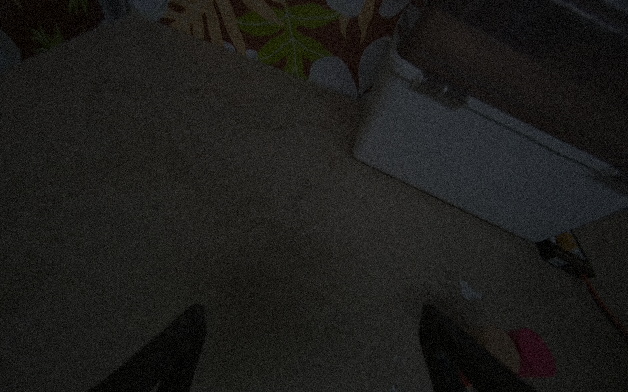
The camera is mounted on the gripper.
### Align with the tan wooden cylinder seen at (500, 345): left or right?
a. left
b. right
b

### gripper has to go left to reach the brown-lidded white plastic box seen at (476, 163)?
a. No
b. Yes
a

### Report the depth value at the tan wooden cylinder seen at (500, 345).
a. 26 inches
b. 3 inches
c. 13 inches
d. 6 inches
d

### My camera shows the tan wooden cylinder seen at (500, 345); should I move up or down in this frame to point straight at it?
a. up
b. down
b

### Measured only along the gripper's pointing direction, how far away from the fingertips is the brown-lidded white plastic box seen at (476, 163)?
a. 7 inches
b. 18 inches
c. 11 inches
a

